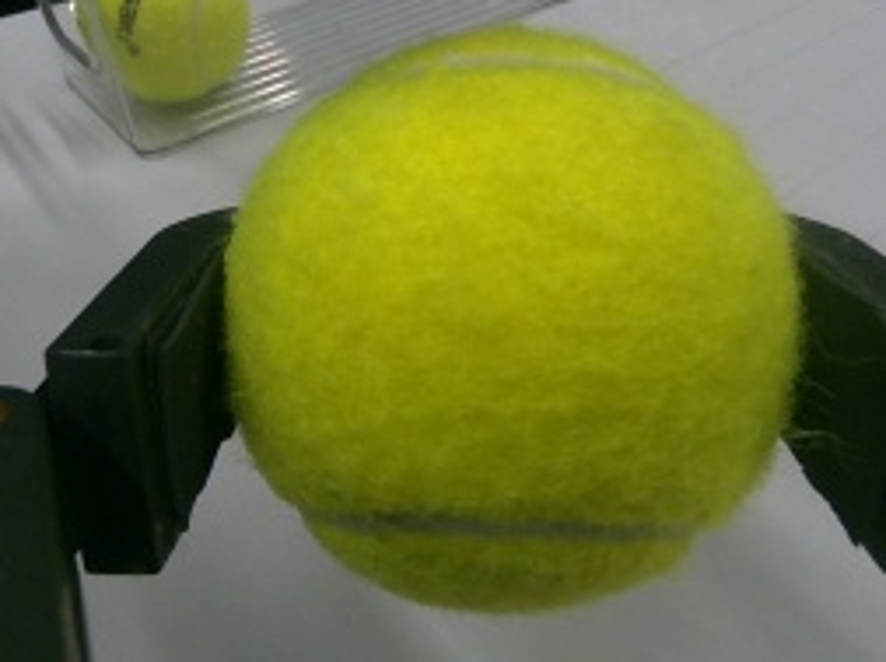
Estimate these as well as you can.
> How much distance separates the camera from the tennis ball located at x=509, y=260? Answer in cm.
About 5.1 cm from the camera.
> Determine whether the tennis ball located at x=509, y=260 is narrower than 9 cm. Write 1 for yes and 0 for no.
1
